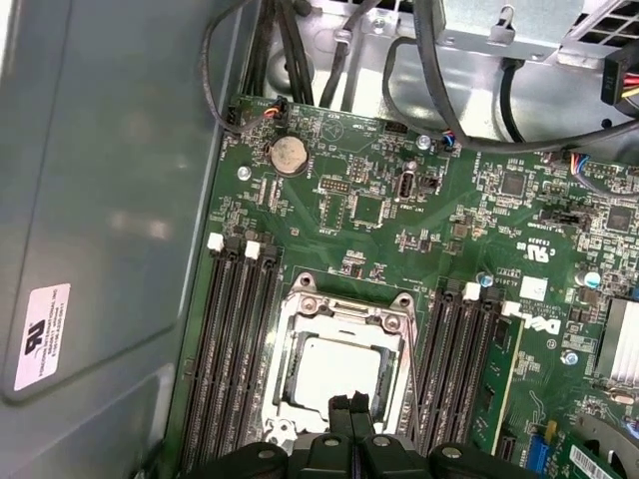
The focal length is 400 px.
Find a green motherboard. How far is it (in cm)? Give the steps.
Location: (380, 215)
Endpoints: (194, 289), (631, 291)
Size in pixels = sqrt((631 - 194)^2 + (291 - 289)^2) = 437 px
Real size ≈ 23.8 cm
Distance from the camera = focal length * real size / size in pixels = 400 * 23.8 / 437 = 21.8 cm
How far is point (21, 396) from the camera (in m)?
0.115
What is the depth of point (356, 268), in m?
0.218
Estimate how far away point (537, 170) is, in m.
0.211
